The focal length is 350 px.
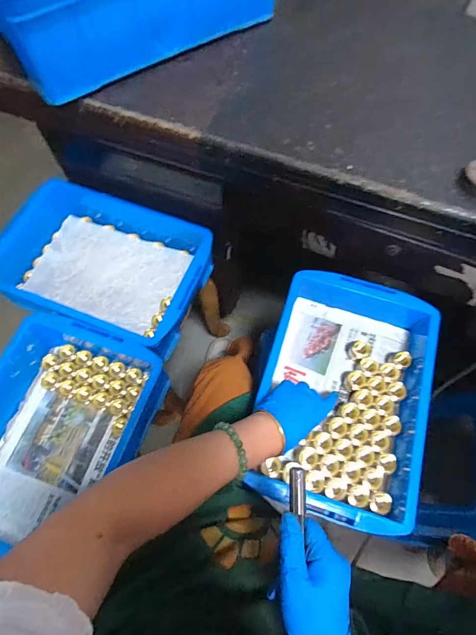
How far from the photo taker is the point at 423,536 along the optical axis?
2.355ft

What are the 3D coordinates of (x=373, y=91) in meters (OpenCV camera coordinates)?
(0.170, -0.280, 0.447)

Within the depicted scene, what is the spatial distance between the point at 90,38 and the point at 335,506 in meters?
0.64

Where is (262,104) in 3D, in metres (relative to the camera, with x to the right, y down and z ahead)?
(0.032, -0.263, 0.450)

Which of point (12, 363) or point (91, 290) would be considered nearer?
point (12, 363)

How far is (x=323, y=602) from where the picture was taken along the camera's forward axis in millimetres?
280

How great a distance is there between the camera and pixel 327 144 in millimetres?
410

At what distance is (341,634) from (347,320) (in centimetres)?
44.4

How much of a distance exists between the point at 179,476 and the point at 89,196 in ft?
2.03

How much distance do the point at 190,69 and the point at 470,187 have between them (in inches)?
14.74

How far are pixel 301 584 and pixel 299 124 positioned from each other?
0.48 meters

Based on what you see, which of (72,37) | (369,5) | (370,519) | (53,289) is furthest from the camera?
(53,289)

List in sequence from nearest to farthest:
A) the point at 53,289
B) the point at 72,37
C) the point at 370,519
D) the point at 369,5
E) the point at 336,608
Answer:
the point at 336,608 < the point at 72,37 < the point at 370,519 < the point at 369,5 < the point at 53,289

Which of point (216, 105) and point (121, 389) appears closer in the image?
point (216, 105)

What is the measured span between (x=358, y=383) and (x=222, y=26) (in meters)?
0.54

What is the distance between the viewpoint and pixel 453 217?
0.38 meters

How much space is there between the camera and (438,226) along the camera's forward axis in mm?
395

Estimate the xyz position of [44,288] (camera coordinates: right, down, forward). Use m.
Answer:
(-0.349, -0.049, 0.644)

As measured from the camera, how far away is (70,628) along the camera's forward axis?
197 mm

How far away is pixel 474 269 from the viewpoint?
535 mm

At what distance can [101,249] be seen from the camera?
69.9cm

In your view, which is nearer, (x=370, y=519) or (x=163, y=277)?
(x=370, y=519)

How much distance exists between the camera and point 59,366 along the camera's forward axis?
61.0 cm
